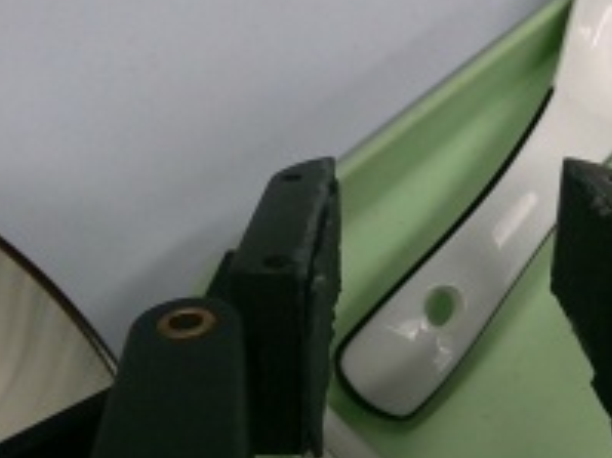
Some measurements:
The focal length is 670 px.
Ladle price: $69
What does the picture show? A black gripper is positioned over a white utensil handle with a dark edge, lying on something green, with part of a round-edged object at the left.
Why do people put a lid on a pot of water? A lid traps heat, so the water boils faster.
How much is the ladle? The ladle costs $69.
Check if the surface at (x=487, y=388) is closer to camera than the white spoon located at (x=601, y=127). yes
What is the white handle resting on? A green tray-like object.
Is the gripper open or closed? The gripper is open.
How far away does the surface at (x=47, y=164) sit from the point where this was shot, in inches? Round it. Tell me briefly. It's roughly 6 inches from the lens.
